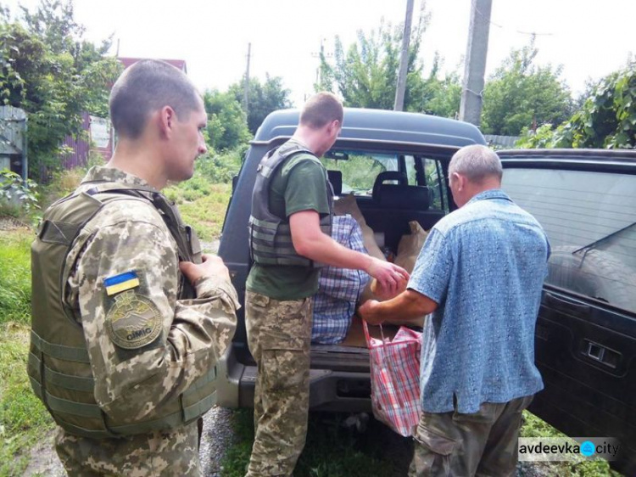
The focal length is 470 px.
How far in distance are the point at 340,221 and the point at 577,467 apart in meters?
2.04

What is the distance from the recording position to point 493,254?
1753 mm

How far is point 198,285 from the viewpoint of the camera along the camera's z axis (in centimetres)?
126

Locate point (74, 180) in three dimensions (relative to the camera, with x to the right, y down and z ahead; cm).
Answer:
(-479, -114, 917)

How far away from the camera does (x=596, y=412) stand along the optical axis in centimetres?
193

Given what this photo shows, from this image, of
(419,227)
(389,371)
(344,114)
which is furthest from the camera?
(419,227)

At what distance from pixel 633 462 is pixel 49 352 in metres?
2.05

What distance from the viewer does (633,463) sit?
1777 millimetres

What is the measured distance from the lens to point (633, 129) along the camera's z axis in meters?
3.93

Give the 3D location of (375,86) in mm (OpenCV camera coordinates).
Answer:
(1843, -4901, 15031)

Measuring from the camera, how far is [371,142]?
2.53m

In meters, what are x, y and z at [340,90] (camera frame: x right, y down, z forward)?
(0.79, -5.22, 16.47)

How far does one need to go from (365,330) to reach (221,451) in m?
1.25

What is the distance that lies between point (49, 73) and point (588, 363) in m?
9.61

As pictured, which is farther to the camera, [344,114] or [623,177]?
[344,114]

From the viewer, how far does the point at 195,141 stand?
130cm

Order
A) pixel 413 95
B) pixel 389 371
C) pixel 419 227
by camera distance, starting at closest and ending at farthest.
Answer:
pixel 389 371, pixel 419 227, pixel 413 95

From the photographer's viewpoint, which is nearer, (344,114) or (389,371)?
(389,371)

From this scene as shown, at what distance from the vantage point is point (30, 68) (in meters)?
8.31

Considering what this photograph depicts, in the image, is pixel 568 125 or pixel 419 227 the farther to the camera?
pixel 568 125

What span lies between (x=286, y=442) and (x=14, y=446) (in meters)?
1.64

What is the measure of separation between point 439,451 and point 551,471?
4.71ft

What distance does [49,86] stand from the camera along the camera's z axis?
8250 mm
